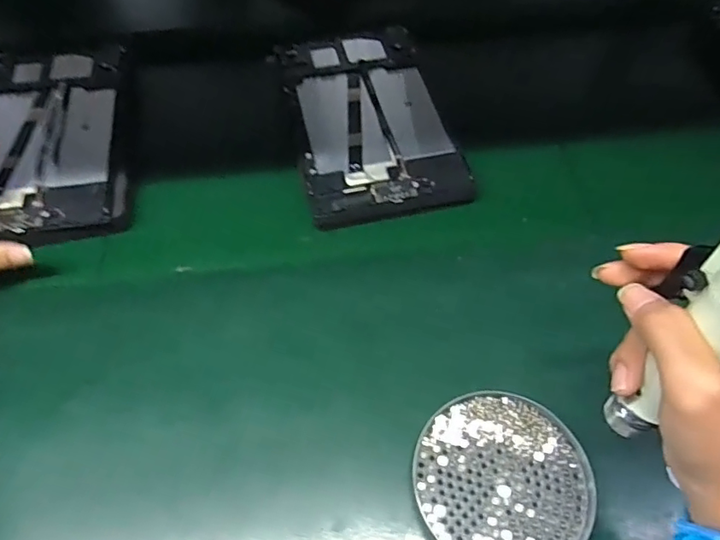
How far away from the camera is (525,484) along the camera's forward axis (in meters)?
0.356

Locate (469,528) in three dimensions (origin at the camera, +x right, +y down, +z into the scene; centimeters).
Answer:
(7.0, 16.4, 34.2)

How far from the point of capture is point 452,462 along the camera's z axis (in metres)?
0.364

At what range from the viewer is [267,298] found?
460mm

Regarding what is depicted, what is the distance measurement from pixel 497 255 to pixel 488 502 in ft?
0.673

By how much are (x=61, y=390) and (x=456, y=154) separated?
0.387 m

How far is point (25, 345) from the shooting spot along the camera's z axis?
426 millimetres

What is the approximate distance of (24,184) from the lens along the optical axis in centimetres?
48.0

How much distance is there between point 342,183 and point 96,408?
0.272 m

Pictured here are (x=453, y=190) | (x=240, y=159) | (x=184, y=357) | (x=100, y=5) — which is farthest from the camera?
(x=100, y=5)

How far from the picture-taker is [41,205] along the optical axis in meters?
0.468

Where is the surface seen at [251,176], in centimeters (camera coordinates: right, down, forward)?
(-11.0, -9.5, 54.0)

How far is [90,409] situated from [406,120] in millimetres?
375

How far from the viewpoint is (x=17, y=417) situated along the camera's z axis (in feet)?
1.281

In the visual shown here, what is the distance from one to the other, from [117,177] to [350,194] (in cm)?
21.8

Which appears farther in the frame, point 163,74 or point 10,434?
point 163,74

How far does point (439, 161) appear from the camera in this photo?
0.496 meters

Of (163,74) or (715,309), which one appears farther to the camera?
(163,74)

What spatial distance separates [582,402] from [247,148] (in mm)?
405

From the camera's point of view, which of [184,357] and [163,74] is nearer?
[184,357]

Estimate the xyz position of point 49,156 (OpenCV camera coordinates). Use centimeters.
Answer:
(-29.1, -10.6, 49.8)

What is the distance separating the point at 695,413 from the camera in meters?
0.225

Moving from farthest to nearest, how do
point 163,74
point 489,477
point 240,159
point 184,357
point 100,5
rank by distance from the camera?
point 100,5
point 163,74
point 240,159
point 184,357
point 489,477
